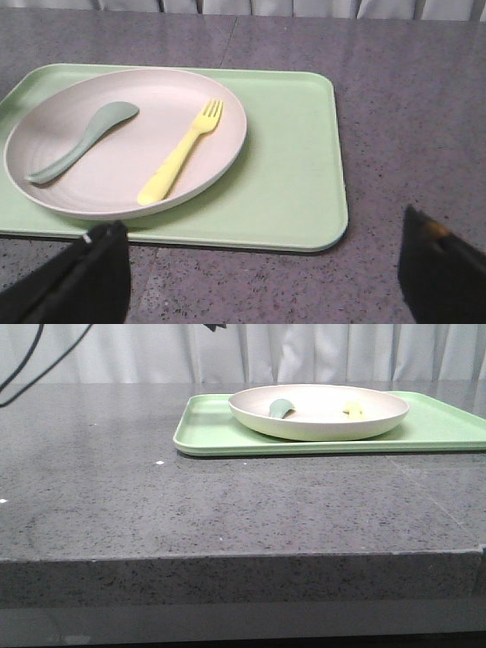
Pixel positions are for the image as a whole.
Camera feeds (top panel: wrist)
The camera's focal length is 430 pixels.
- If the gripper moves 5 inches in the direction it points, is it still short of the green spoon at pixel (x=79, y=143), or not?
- Yes.
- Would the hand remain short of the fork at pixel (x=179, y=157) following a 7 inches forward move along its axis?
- Yes.
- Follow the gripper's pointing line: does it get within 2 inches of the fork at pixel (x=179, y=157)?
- No.
